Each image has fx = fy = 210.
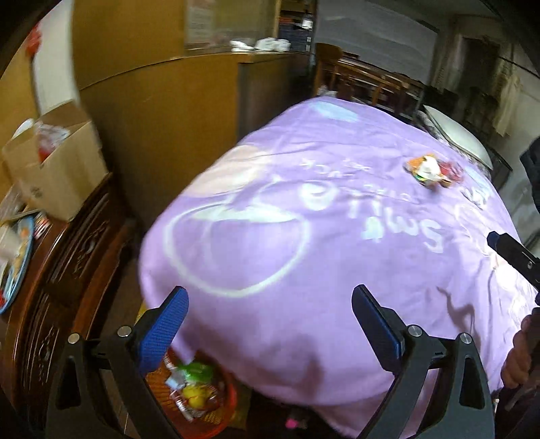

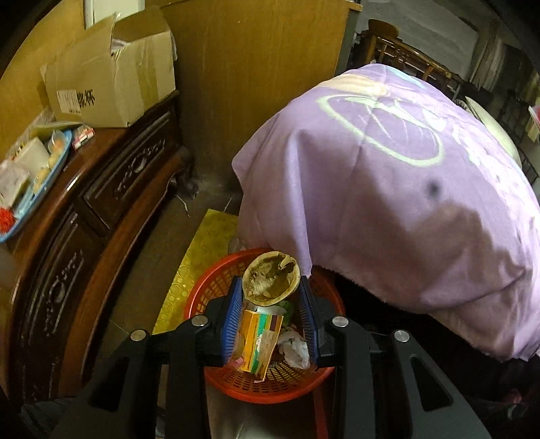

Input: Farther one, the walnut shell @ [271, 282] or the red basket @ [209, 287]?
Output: The red basket
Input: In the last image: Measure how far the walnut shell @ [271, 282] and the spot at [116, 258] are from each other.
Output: 47.2 centimeters
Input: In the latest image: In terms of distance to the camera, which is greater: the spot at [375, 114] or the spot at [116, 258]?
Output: The spot at [116, 258]
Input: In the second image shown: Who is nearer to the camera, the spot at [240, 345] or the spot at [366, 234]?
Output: The spot at [366, 234]
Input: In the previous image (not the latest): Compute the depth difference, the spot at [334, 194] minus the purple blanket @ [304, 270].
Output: 6.9 centimeters
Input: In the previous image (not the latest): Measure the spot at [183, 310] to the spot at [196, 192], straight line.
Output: 19.8 centimeters
